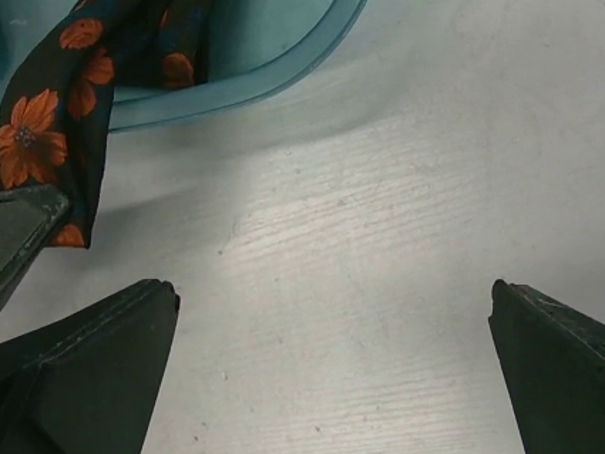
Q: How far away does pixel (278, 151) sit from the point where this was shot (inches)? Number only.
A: 12.2
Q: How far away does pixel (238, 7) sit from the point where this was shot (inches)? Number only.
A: 12.4
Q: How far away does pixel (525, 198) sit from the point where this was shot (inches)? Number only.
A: 10.6
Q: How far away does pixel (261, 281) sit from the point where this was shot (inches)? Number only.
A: 12.3
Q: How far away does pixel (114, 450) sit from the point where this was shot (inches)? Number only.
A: 4.4
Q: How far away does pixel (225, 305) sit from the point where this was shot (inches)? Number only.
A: 12.5
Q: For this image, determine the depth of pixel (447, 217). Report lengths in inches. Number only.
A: 11.0
